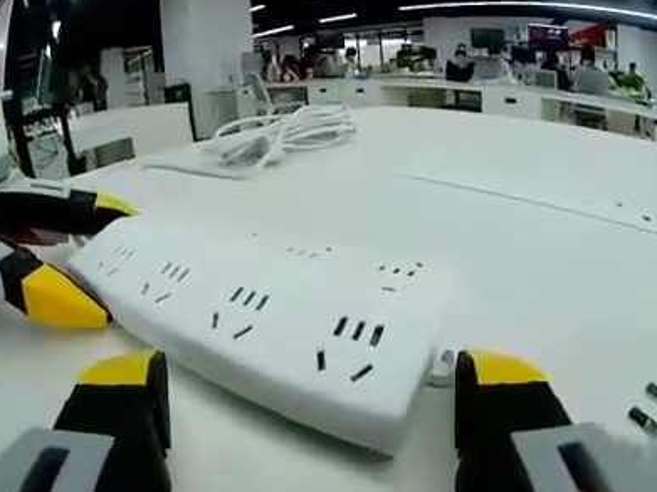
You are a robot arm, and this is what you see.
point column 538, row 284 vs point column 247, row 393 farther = point column 538, row 284
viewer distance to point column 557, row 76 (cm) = 275.8
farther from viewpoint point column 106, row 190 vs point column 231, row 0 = point column 231, row 0
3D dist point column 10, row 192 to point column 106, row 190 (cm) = 22.4
